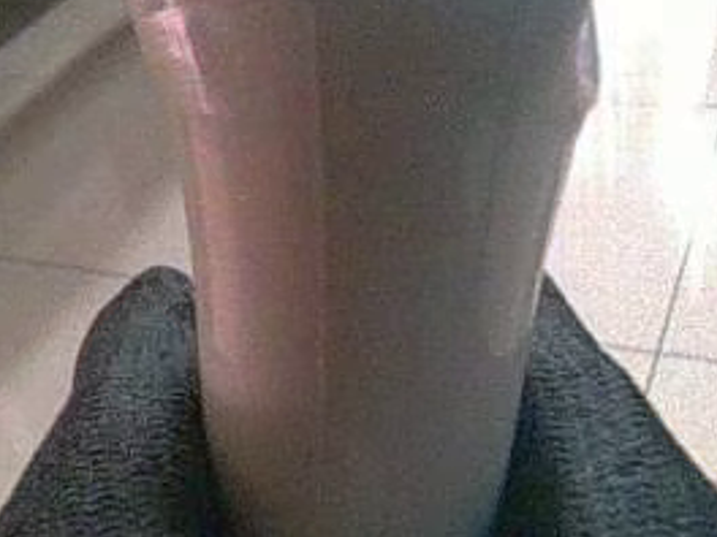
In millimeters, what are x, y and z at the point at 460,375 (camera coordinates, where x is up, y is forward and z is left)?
(-6, 63, -6)

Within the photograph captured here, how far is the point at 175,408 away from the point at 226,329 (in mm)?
11

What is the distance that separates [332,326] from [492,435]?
14 millimetres

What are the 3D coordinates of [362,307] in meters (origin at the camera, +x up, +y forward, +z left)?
(-0.002, 0.059, 0.000)

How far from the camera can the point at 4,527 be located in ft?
0.223

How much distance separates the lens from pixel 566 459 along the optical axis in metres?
0.071

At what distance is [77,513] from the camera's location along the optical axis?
0.063 metres

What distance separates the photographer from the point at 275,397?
63mm

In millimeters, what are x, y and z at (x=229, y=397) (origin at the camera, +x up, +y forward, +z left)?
(-8, 65, 8)

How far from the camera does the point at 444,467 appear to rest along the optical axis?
0.066 metres

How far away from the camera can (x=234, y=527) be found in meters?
0.070

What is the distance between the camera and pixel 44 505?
0.213 ft

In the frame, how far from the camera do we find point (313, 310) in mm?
59

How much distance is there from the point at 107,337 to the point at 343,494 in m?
0.025

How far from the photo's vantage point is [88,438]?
69 millimetres
